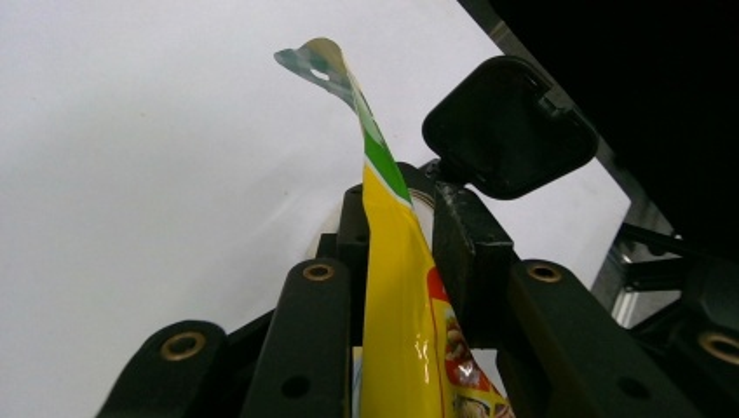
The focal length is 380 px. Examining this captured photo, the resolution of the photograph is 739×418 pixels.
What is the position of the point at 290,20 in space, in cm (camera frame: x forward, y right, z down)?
(31.4, -6.5, -15.8)

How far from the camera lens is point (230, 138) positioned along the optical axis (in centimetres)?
27.1

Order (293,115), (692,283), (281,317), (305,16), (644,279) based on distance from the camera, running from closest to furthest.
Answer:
1. (281,317)
2. (293,115)
3. (305,16)
4. (692,283)
5. (644,279)

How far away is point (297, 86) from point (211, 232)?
13.4cm

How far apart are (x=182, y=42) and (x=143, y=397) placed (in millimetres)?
286

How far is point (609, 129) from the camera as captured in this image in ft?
3.955

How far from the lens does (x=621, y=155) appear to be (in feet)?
4.131

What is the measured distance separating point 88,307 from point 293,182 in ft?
0.480

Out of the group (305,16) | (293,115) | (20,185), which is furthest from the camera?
(305,16)

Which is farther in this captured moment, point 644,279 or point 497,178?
point 644,279

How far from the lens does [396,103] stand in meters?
0.337

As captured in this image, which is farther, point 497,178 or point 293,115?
point 293,115

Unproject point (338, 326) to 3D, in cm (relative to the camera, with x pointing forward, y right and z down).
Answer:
(6.2, -0.5, 1.9)

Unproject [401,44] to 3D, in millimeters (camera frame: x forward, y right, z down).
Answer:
(355, 32, -155)

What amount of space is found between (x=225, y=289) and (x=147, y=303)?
45 millimetres

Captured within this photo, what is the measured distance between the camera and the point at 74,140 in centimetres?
23.2

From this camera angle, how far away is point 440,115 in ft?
0.679

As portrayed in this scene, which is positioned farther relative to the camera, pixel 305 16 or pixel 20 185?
pixel 305 16

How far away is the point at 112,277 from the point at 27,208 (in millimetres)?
61

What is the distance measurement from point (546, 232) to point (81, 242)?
37.6 centimetres

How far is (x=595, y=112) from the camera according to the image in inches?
46.51

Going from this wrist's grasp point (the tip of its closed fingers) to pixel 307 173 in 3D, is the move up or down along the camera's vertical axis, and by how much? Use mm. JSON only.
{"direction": "up", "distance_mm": 33}

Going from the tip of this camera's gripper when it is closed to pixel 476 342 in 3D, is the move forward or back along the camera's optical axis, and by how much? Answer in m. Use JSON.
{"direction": "back", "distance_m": 0.027}

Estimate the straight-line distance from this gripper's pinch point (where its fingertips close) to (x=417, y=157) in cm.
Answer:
22.8

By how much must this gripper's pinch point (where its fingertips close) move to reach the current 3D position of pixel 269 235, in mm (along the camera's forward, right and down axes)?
(152, -80, 13)

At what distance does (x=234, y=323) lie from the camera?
0.795ft

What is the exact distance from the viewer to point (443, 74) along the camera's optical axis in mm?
368
